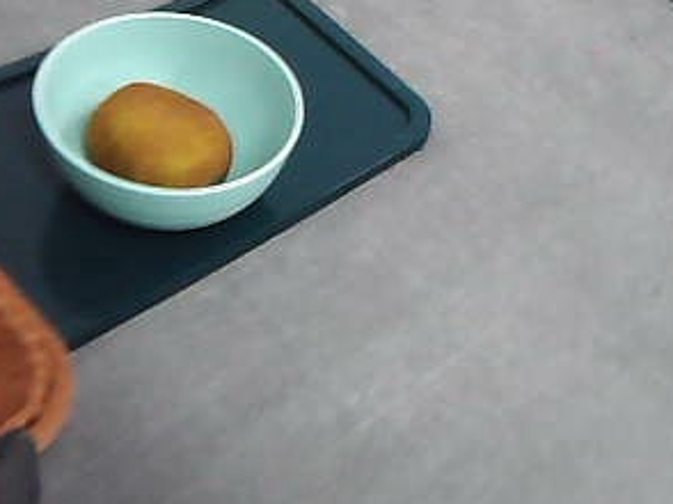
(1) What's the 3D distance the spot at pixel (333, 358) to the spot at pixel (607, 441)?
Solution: 0.133 m.
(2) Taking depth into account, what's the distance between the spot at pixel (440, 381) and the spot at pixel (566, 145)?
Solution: 0.190 m.
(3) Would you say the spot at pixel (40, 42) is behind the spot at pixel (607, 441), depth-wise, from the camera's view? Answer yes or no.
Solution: Yes.
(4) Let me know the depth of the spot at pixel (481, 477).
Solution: 0.457 m.
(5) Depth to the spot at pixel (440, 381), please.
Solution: 0.484 m.
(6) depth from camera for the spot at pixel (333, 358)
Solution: 0.484 m.
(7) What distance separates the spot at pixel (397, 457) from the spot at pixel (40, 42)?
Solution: 0.306 m.
